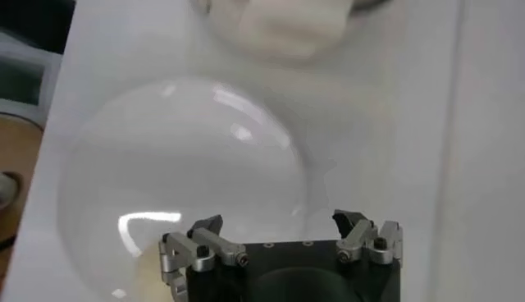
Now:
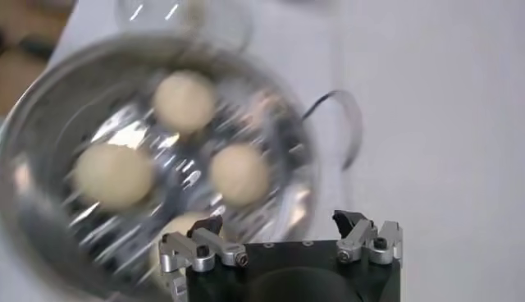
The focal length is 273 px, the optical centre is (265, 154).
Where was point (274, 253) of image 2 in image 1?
on the gripper
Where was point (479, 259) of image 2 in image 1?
out of view
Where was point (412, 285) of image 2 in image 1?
out of view
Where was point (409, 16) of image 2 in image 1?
out of view
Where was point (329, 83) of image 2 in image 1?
out of view
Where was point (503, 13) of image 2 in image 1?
out of view
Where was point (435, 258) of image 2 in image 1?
out of view
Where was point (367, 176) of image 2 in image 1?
out of view
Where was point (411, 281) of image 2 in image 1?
out of view
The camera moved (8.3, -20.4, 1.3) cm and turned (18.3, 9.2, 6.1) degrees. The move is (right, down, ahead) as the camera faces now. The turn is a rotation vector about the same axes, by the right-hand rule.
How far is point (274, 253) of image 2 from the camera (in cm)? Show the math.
In image 1: it moves with the camera, so can't triangulate
Estimated depth ≈ 15.7 cm
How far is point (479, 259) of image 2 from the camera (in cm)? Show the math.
In image 1: out of view, so can't triangulate
Estimated depth ≈ 48.6 cm
